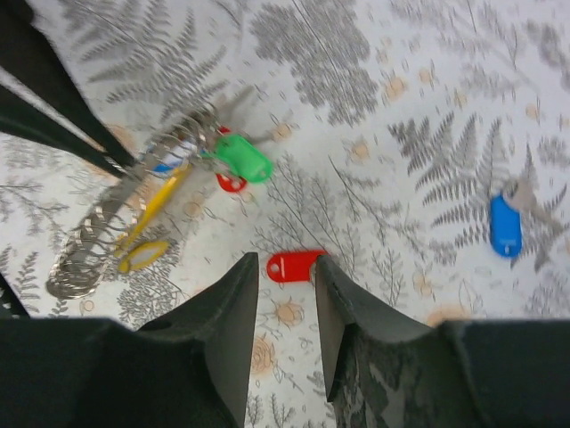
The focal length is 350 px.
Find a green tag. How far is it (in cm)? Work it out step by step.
Position in the image: (248, 164)
Opposite edges: (232, 172), (253, 146)
Apparent span = √((253 − 232)² + (172 − 146)²) = 33 px
Actual span ≈ 2.4 cm
Distance from the camera = focal length × actual span / apparent span = 350 × 2.4 / 33 = 25.5 cm
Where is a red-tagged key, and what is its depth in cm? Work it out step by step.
Position in the image: (286, 267)
Opposite edges: (296, 251), (297, 281)
Apparent span = √((297 − 296)² + (281 − 251)²) = 30 px
Actual span ≈ 2.1 cm
Distance from the camera = focal length × actual span / apparent span = 350 × 2.1 / 30 = 24.5 cm
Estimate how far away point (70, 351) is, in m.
0.03
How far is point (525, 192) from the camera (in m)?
0.26
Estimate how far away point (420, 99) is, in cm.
26.9
